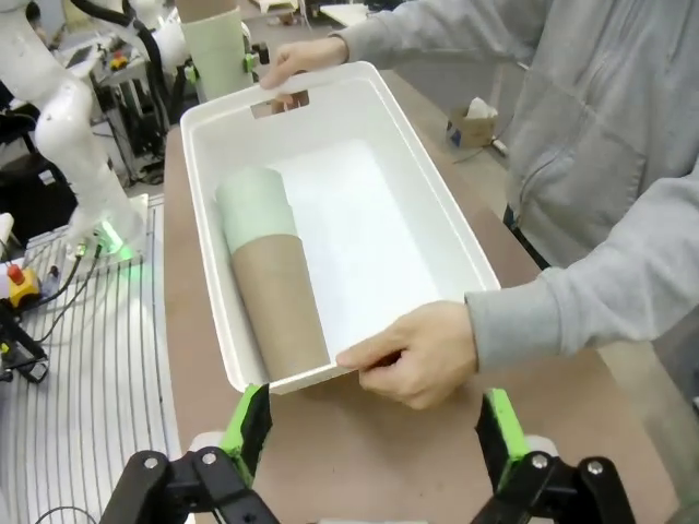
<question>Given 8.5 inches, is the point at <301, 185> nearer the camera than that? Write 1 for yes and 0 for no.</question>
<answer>0</answer>
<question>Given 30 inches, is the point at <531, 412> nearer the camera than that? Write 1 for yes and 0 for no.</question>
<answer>1</answer>
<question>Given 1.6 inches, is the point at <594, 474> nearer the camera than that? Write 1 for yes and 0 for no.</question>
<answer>0</answer>
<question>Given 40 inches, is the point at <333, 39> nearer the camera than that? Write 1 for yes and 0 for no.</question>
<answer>1</answer>
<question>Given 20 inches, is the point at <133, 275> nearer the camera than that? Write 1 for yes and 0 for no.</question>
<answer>0</answer>
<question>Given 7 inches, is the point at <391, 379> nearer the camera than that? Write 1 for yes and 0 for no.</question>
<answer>0</answer>
